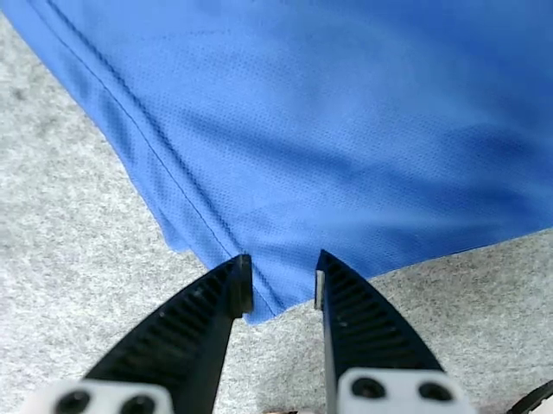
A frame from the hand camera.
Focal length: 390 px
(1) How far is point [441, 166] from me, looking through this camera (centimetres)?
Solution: 16.6
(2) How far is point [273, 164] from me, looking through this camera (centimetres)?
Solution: 16.6
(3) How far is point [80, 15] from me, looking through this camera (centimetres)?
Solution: 13.6
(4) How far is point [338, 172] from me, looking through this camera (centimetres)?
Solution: 16.8
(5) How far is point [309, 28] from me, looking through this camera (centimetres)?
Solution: 13.8
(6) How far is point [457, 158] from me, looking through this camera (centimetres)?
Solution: 16.4
